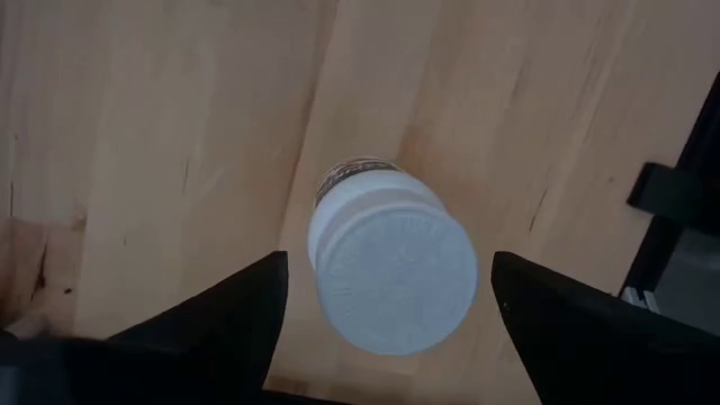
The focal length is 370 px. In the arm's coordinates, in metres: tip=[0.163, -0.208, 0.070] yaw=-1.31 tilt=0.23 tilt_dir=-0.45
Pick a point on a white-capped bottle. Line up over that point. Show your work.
White-capped bottle: pixel (390, 268)
Where the gripper would land: (396, 269)
Error right in the image ≈ -0.005 m
Error up in the image ≈ 0.006 m
Image right, in the arm's axes = (cos(yaw), sin(yaw)) = (cos(-1.31), sin(-1.31)) = (0.258, -0.966)
Image up, in the arm's axes = (-sin(yaw), cos(yaw)) = (0.966, 0.258)
Move = error right × image right + error up × image up = -0.005 × (0.258, -0.966) + 0.006 × (0.966, 0.258) = (0.005, 0.006) m
New position = tip + move = (0.163, -0.208) + (0.005, 0.006) = (0.168, -0.202) m
Length of the move = √(0.005² + 0.006²) = 0.008 m
Lined up to begin with (within 0.02 m)? 0.008 < 0.02, so yes
